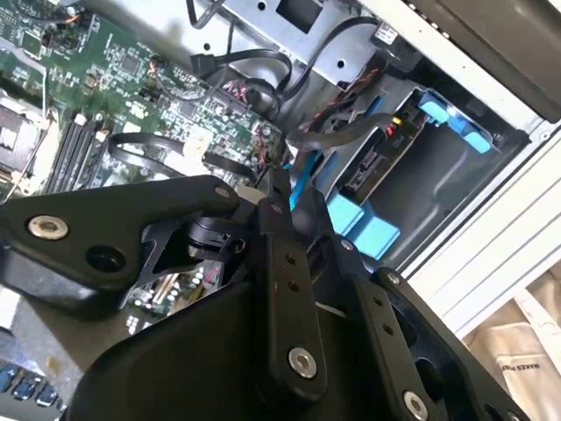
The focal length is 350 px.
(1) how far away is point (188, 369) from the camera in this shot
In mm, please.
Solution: 60 mm.
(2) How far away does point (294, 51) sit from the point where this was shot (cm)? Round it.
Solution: 22 cm, roughly.
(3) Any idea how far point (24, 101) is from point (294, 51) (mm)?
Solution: Around 242 mm, point to point.
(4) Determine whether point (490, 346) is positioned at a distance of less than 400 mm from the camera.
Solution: No
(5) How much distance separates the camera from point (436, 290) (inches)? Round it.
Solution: The depth is 18 in.
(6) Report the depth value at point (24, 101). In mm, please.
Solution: Point (24, 101) sits about 297 mm away.
